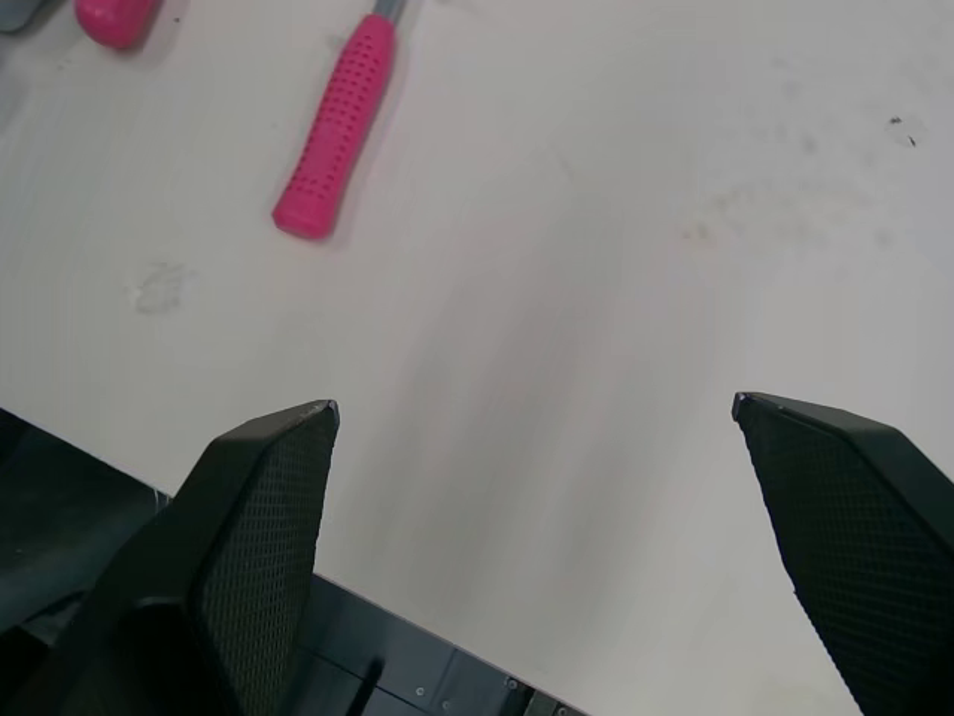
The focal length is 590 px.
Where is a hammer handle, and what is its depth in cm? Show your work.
Position in the image: (336, 134)
Endpoints: (316, 116), (365, 137)
Size in the image = sqrt((365 - 316)^2 + (137 - 116)^2) = 53 px
Physical size: about 2.2 cm
Depth = focal length * physical size / size in the image = 590 * 2.2 / 53 = 24.5 cm
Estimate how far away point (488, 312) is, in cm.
24.0
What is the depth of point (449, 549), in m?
0.22
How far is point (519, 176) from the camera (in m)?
0.25
